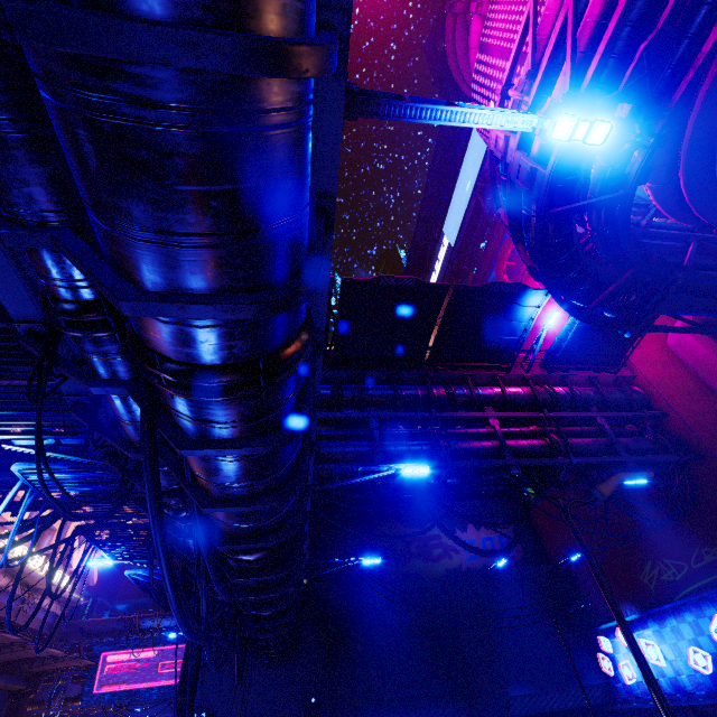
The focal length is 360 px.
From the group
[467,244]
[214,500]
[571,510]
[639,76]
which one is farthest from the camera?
[467,244]

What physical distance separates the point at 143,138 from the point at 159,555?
4775 mm

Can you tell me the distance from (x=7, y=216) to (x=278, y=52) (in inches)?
117

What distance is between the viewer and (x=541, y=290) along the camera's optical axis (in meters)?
14.1

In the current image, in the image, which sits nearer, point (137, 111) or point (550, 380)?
point (137, 111)

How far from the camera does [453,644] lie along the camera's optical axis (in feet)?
64.5

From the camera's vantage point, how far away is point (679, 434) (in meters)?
15.8

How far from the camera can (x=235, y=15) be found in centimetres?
179

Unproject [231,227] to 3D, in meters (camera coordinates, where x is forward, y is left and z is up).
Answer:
(2.46, 0.87, 0.90)

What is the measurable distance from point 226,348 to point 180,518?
5.84 meters

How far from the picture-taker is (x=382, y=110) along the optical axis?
3.61 m

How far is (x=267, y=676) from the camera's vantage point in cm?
1672

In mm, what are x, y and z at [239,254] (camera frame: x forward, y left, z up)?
(2623, 873, 758)

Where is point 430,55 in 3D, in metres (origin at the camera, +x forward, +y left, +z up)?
(27.05, -5.45, 22.86)

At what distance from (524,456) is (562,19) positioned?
1303cm

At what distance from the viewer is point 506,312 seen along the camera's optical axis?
14.7m

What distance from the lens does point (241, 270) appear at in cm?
271

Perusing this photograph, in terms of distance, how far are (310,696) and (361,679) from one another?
299cm

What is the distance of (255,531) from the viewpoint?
6.11 metres

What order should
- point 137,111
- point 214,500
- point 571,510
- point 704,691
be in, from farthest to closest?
point 571,510, point 704,691, point 214,500, point 137,111

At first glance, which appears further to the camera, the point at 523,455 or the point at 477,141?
the point at 477,141

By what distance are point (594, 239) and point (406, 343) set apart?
7.45 metres

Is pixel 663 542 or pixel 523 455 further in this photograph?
pixel 663 542
